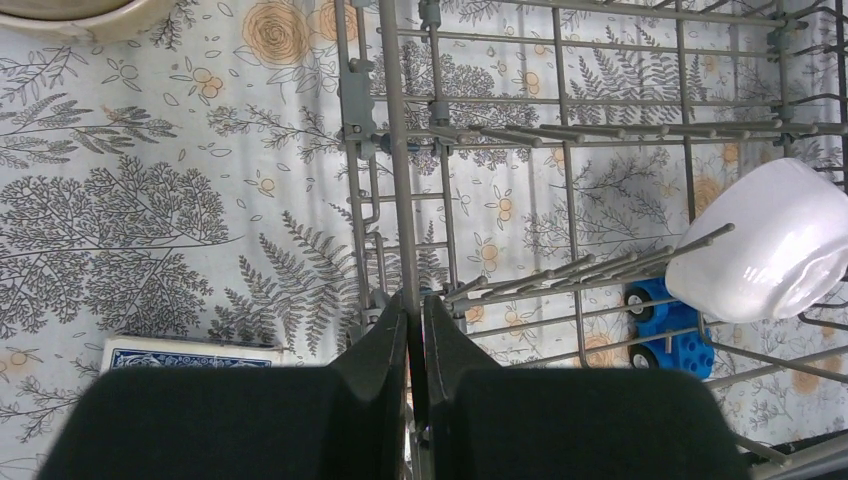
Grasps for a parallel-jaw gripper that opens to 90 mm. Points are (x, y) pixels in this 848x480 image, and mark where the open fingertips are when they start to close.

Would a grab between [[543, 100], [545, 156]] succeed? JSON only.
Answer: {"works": false, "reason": "off_balance"}

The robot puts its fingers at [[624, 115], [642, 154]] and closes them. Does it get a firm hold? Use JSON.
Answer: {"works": true}

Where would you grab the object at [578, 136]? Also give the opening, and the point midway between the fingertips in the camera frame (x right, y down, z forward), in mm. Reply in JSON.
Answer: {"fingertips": [[596, 109], [600, 153]], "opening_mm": 34, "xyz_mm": [135, -88, 334]}

